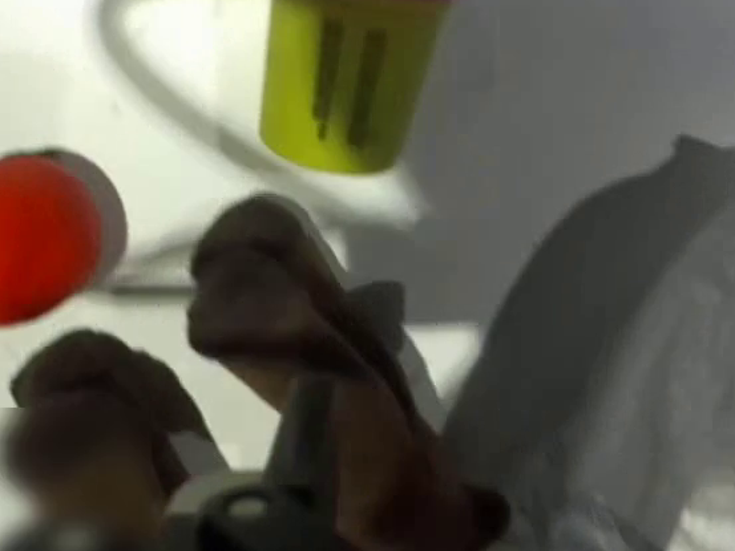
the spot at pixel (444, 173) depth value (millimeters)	285
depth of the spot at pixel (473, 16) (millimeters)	270
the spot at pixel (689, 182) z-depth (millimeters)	285
